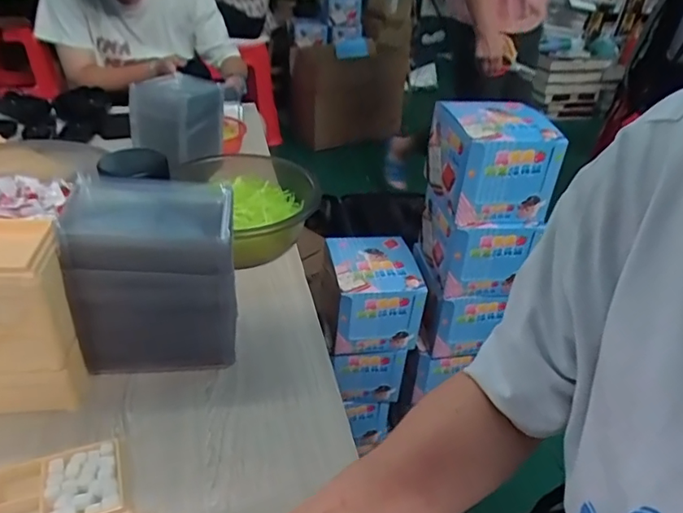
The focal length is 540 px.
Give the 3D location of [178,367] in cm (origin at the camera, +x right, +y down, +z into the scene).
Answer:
(-16.4, 11.2, 54.3)

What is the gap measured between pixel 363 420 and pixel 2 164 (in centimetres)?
76.2

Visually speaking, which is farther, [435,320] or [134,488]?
[435,320]

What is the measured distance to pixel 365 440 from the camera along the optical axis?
109.0cm

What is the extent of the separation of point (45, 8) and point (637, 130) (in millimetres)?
1549

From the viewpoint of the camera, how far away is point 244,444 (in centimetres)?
48.3

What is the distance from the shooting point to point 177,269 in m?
0.477

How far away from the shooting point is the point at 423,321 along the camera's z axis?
3.080 feet

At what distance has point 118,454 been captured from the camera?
1.478 ft

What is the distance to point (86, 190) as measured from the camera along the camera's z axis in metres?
0.508

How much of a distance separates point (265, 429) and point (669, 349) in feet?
1.179

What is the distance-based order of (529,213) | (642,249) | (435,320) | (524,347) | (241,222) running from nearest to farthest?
(642,249) < (524,347) < (241,222) < (529,213) < (435,320)

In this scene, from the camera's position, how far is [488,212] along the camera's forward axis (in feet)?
2.706

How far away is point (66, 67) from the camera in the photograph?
6.229ft

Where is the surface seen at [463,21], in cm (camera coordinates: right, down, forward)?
(53.2, -102.0, 234.2)

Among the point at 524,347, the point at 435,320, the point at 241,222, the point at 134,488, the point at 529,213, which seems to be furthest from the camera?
the point at 435,320

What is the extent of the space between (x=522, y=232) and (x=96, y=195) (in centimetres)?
61.5

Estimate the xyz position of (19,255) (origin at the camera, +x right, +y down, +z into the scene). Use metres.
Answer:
(-0.279, -0.001, 0.468)

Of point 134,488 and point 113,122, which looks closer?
point 134,488

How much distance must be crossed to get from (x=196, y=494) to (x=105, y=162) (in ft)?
1.071

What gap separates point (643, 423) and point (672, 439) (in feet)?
0.049

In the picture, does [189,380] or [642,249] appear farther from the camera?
[189,380]

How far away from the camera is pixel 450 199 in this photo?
0.834m
